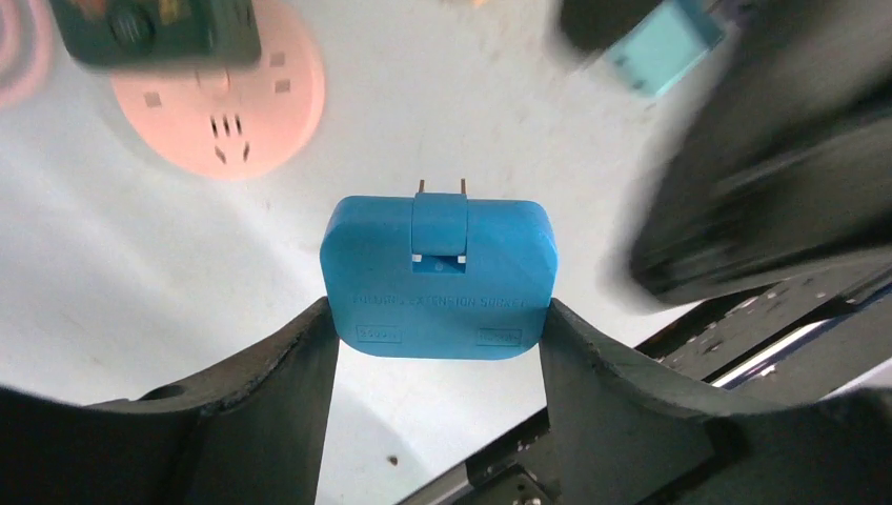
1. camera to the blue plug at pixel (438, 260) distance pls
Maybe 124 millimeters.
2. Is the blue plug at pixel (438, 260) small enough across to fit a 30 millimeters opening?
no
